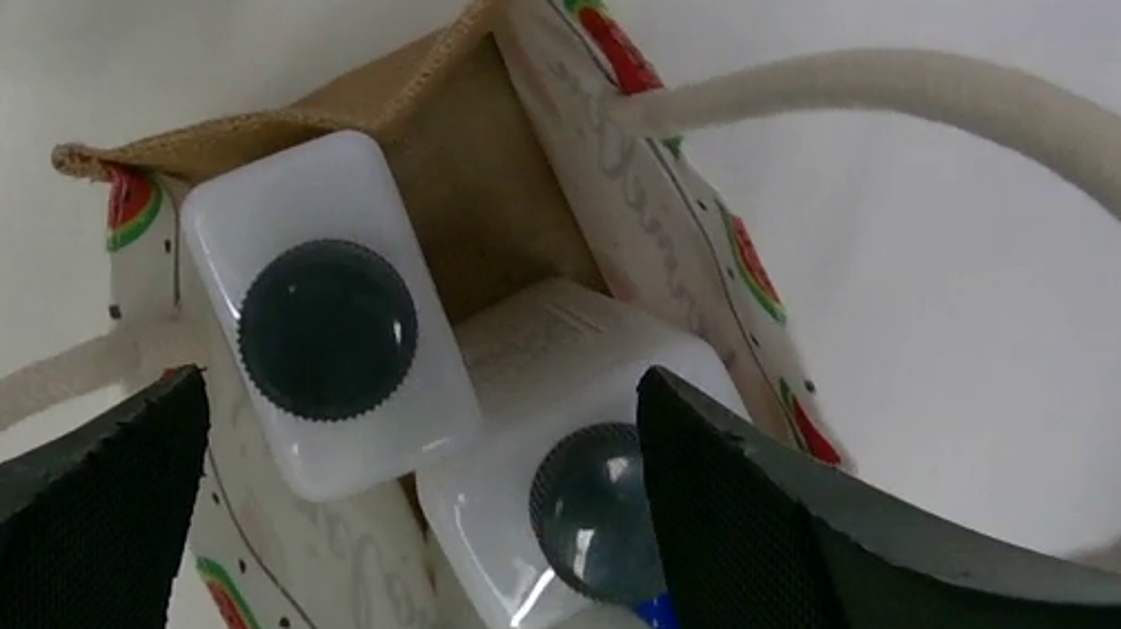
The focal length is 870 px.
Teleop here, how wide is the white bottle at pixel column 299, row 236 so I can set the jaws? ~4.4 cm.
how long is the white bottle at pixel column 299, row 236 actually, not in the image ~7.3 cm.
Depth estimate for the white bottle at pixel column 299, row 236, please. ~18.0 cm.
